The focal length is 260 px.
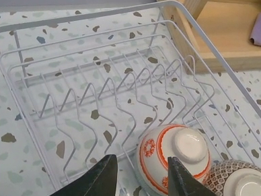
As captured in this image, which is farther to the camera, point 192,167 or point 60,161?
point 60,161

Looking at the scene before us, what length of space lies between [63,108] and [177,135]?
0.190 metres

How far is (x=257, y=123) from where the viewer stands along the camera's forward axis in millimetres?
514

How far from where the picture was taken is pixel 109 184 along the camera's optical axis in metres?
0.119

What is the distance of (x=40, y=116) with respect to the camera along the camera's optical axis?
0.412 metres

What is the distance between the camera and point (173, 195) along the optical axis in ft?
0.336

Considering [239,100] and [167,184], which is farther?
[239,100]

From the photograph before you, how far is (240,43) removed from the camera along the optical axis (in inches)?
24.73

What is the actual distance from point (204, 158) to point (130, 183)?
0.396ft

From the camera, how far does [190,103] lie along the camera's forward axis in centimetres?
50.0

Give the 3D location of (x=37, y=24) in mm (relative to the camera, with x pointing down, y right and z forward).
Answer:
(-97, -122, 369)

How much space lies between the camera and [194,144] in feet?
1.114

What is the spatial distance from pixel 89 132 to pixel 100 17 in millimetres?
260

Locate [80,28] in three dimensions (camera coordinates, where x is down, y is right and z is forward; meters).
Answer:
(-0.134, -0.095, 0.534)

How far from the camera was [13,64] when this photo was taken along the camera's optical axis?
455 millimetres

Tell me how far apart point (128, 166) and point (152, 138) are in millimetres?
76

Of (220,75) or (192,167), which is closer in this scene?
(192,167)
